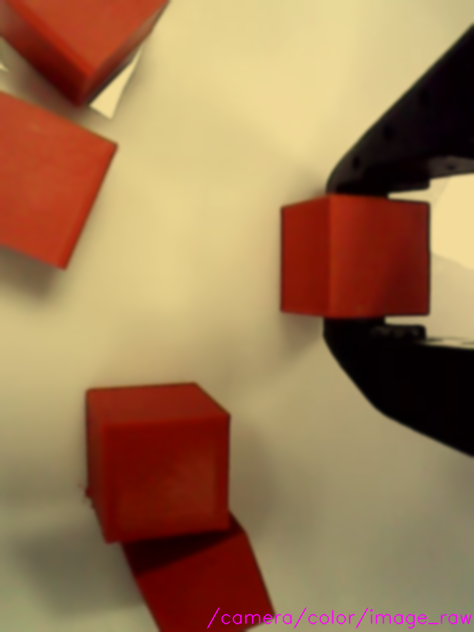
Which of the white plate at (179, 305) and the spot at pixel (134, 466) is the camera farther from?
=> The white plate at (179, 305).
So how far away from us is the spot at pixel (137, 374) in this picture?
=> 0.099m.
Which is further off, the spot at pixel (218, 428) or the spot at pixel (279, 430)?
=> The spot at pixel (279, 430).
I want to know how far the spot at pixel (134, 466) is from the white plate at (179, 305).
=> 0.037m.
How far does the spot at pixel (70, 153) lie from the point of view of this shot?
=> 0.075m.
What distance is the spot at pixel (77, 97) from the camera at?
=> 0.088m.
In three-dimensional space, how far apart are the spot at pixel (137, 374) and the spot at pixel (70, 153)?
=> 0.044m.
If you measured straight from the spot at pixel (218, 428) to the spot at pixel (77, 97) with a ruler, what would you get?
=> 0.061m.
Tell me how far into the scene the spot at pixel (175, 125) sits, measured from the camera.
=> 0.101m.
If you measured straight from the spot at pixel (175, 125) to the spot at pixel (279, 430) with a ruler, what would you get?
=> 0.064m.
